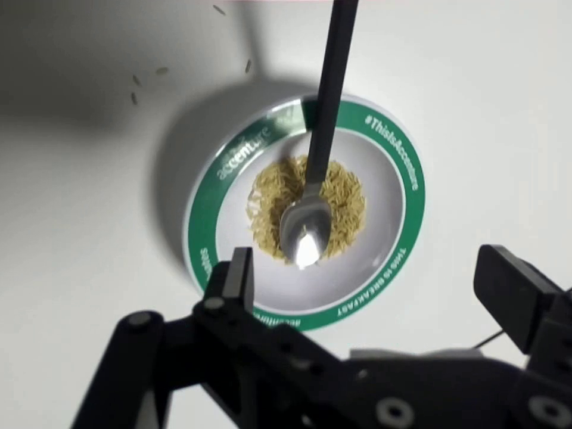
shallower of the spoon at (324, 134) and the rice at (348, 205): the spoon
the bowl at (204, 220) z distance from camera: 22.9 cm
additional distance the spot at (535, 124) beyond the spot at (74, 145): 11.8 cm
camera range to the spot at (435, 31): 28.8 cm
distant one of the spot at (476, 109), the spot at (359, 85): the spot at (476, 109)
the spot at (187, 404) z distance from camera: 34.0 cm
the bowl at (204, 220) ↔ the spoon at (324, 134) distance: 8.2 cm
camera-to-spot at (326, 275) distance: 30.2 cm
